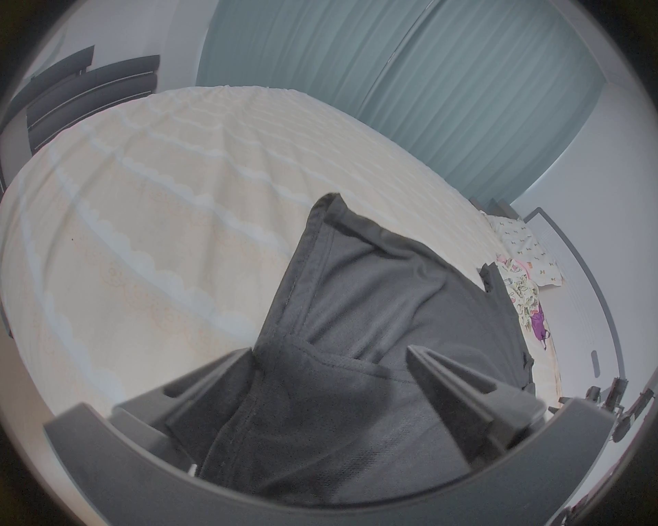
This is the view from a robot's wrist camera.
- From where this photo was taken, how far away is the spot at pixel (238, 130)?
- approx. 24.2cm
- How far from the camera would you say the spot at pixel (343, 316) is?
- approx. 13.0cm
- What's the distance to the spot at pixel (349, 270) from the camera position?
- approx. 16.1cm
